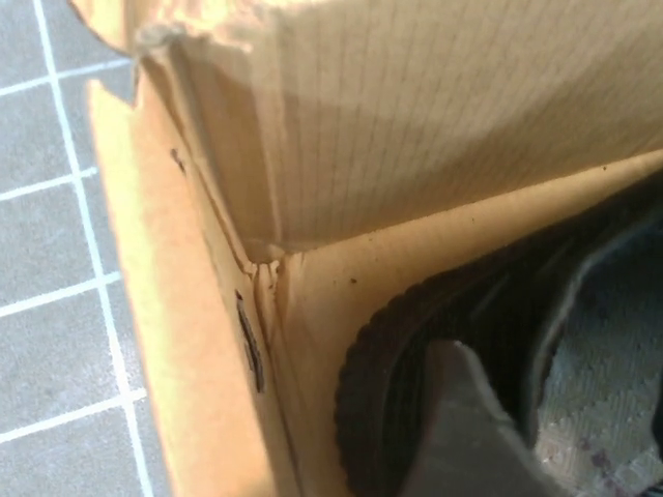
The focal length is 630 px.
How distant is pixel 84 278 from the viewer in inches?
8.69

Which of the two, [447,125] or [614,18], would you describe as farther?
[447,125]

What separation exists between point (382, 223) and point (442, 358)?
0.388 feet

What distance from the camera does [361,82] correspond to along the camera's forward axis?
123 mm

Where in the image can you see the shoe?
(497,384)

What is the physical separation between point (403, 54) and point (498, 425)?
7.4 centimetres

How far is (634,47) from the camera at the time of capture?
0.465ft

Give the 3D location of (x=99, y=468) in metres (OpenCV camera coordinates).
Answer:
(-0.073, 0.066, 0.204)

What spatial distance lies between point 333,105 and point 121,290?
0.124 m

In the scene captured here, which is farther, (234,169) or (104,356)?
(104,356)

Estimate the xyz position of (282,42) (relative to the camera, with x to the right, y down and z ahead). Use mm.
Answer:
(-8, -37, 106)

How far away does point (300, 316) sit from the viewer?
0.694ft

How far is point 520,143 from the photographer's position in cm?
17.8

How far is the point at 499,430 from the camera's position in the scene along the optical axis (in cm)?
6.9

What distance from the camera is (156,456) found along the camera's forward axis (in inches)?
8.06

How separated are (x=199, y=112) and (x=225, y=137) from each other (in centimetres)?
1.2

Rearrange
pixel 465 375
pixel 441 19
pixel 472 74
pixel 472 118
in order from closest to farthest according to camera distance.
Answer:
pixel 465 375, pixel 441 19, pixel 472 74, pixel 472 118

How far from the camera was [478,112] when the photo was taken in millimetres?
150
